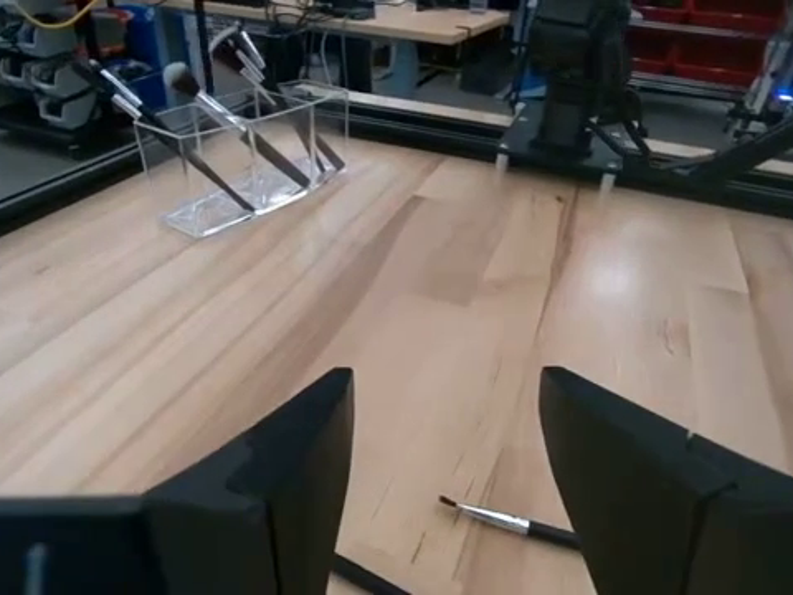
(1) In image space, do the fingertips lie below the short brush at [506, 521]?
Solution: No.
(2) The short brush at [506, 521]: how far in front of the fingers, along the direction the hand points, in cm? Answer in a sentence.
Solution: Along where the gripper points, the separation between its tips and the short brush at [506, 521] is 8 cm.
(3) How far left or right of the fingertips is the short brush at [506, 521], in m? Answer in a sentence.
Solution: In the left-right direction, the short brush at [506, 521] is displaced from the claw by 0.03 m right.
